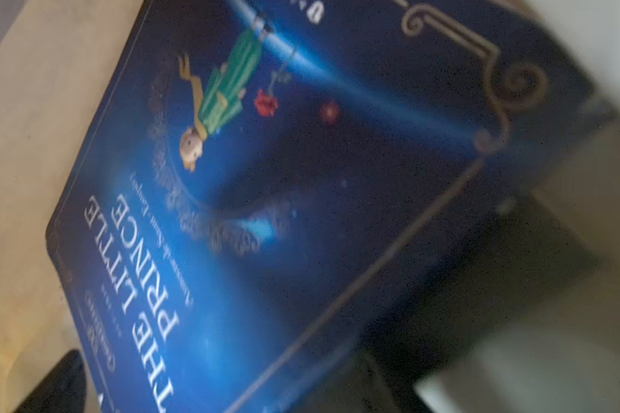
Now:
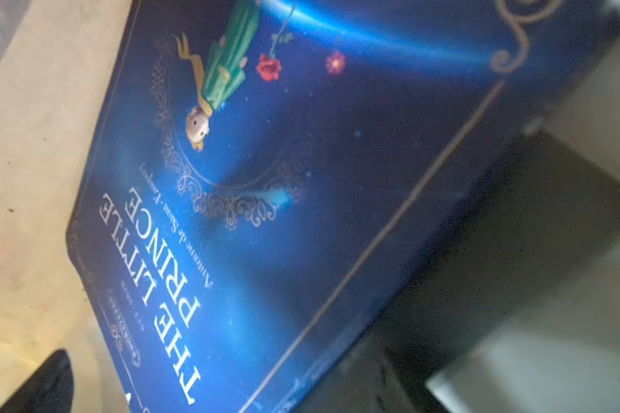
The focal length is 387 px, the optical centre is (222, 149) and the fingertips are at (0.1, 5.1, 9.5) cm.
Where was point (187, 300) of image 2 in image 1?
[166, 313]
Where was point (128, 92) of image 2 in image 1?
[124, 101]
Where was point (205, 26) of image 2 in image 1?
[208, 51]
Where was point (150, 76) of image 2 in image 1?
[148, 89]
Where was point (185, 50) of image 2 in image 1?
[186, 70]
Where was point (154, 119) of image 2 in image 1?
[149, 131]
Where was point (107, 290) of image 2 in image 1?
[86, 292]
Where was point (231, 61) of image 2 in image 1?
[230, 90]
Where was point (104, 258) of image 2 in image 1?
[85, 260]
